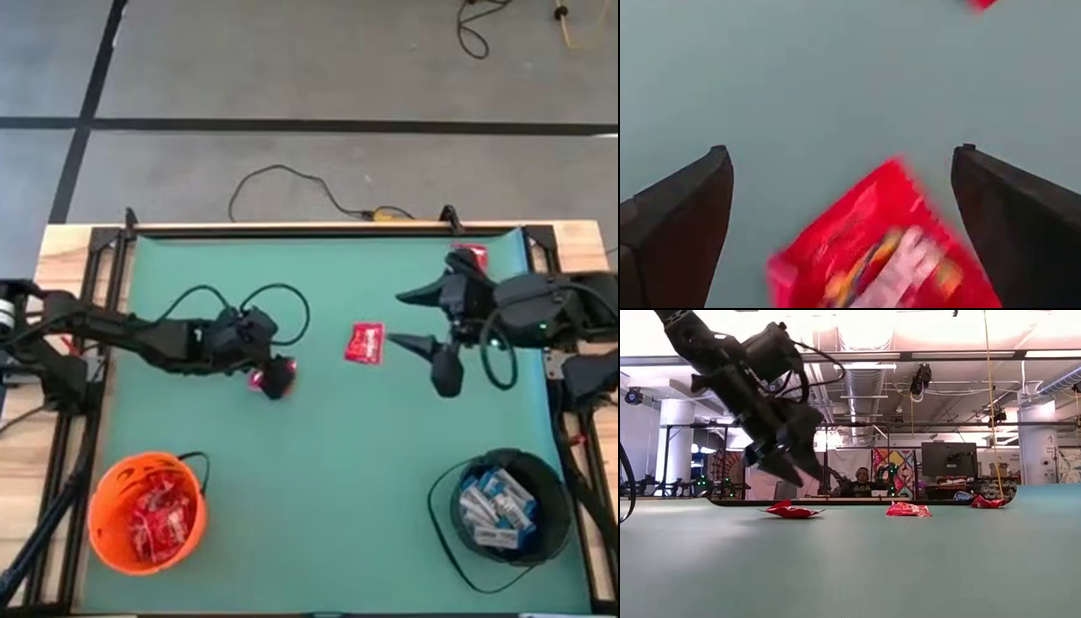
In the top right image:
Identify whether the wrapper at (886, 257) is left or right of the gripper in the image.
Right
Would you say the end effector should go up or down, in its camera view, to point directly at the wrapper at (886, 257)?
Down
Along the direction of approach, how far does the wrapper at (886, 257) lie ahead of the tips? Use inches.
Roughly 0.6 inches
